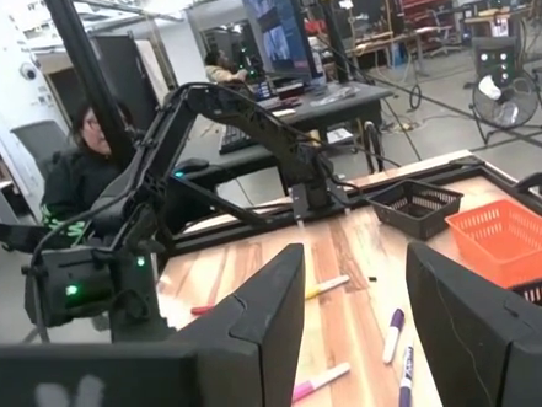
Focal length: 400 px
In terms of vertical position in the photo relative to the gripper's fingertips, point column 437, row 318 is further down.
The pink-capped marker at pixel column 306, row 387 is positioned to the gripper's left.
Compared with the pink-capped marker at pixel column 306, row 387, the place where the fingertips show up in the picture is higher.
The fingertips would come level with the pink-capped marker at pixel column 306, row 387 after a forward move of 25.8 cm.
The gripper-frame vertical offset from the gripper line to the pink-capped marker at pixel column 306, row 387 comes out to 32.8 cm down.
